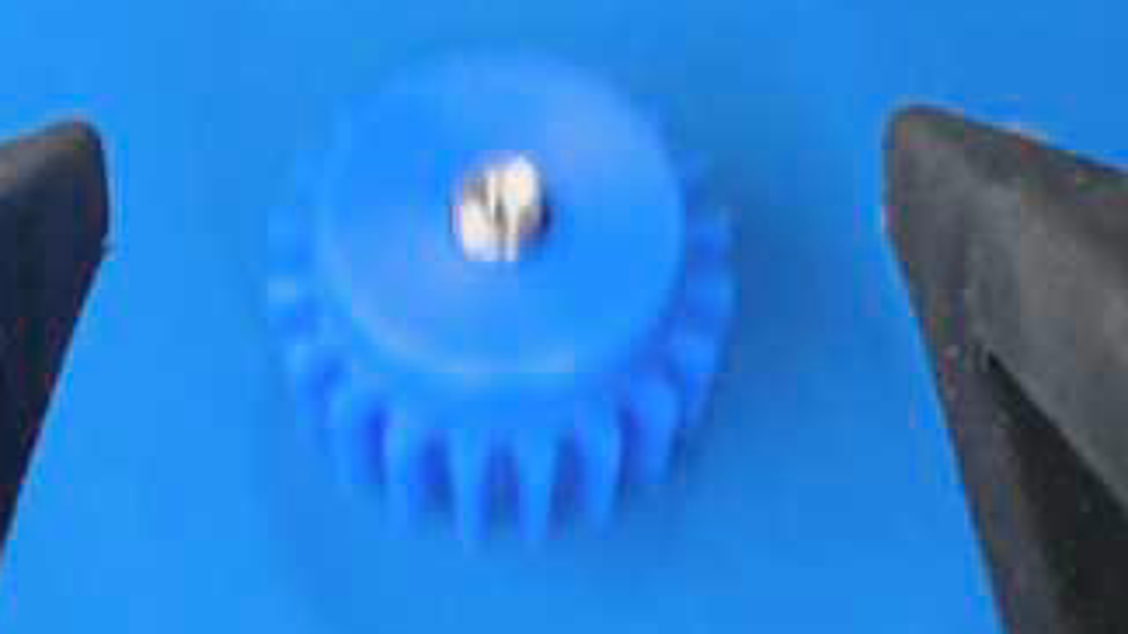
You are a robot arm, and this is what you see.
0.025 metres of clearance, enough for the shaft?
Answer:
Yes.
Can you tell how far the gear is from the camera in m? Round it. Number only.
Answer:
0.29
